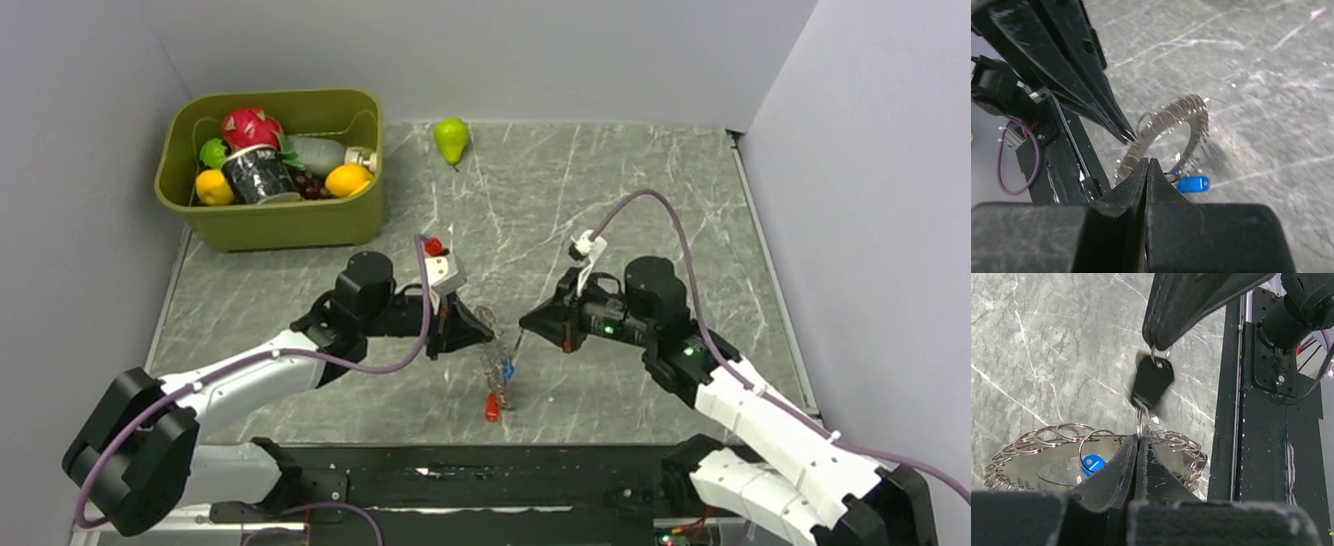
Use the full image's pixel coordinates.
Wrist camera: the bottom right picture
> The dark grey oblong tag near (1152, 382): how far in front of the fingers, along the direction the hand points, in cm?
approx. 2.4 cm
